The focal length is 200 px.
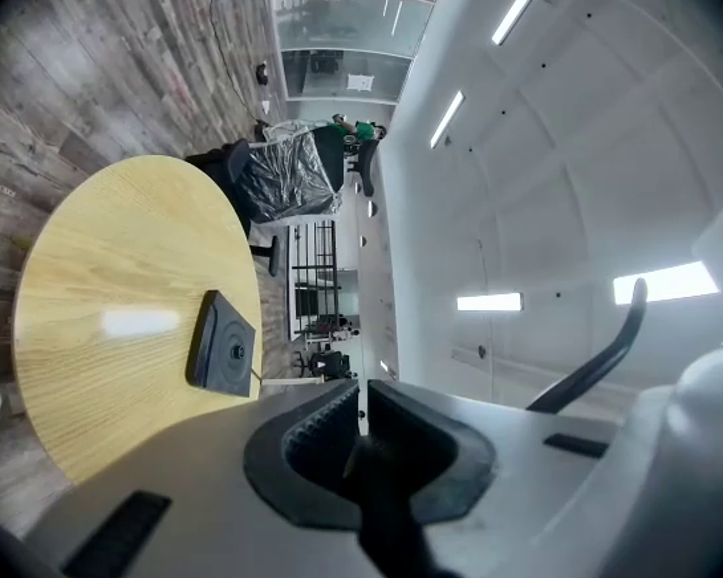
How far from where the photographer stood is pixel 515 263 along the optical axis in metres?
2.772

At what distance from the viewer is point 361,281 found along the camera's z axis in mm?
5469

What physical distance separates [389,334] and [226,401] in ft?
17.653

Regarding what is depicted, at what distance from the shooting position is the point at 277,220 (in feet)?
3.789

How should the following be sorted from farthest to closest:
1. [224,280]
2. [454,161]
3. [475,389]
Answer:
[454,161] > [475,389] > [224,280]

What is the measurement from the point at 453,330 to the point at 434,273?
134.9 centimetres

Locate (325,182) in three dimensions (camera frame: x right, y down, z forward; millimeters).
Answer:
(-209, -620, 1066)

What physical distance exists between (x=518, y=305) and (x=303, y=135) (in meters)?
2.451

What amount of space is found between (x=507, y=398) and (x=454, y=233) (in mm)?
3501

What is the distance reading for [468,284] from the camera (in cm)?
390.1

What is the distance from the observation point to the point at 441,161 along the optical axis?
4423mm

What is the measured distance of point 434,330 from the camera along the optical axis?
4.179 metres

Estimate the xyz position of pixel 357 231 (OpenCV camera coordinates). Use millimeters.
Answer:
(-113, -1630, 5503)

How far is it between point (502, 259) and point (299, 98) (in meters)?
5.460

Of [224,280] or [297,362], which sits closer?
[224,280]

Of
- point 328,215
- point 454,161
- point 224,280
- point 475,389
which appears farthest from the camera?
point 454,161

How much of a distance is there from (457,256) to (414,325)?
1.841 m

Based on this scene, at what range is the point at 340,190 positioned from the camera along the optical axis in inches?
45.34

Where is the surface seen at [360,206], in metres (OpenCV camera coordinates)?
(-0.040, -2.421, 5.558)

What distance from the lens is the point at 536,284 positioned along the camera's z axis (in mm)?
2387

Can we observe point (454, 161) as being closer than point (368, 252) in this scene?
Yes

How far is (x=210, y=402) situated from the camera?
30.5cm

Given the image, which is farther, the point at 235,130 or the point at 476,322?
the point at 476,322
